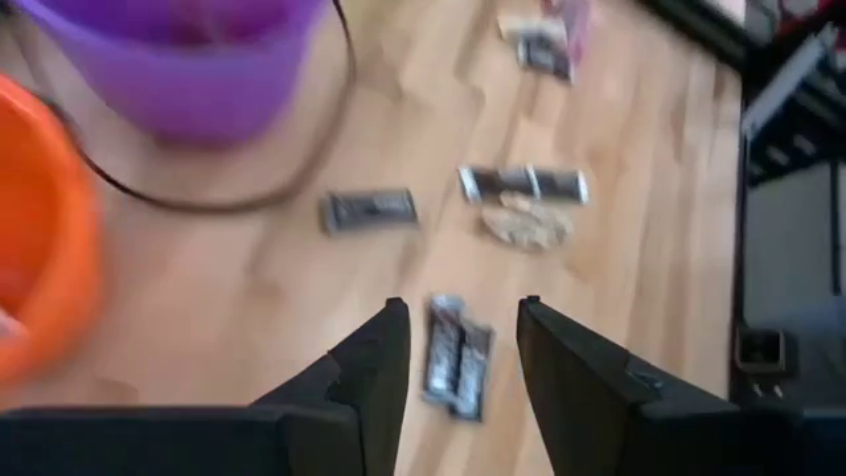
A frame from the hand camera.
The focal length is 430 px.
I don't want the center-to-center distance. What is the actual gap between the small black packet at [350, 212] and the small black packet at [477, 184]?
2 inches
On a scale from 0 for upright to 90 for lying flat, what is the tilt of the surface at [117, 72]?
8°
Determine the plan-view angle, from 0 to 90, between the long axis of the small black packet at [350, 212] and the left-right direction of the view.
13°
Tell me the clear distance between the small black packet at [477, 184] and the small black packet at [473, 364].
4 inches
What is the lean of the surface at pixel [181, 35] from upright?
81°
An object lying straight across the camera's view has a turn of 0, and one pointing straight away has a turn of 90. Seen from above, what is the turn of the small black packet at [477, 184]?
8°
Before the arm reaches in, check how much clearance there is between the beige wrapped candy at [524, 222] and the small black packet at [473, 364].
3 inches
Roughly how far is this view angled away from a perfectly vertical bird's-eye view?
26°
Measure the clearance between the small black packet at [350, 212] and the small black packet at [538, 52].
9 inches
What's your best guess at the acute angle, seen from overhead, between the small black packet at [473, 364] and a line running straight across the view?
80°
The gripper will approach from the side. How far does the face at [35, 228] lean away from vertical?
56°
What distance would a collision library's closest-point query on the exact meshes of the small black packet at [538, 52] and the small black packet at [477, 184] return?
5 inches
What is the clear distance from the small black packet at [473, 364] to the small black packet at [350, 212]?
4 inches
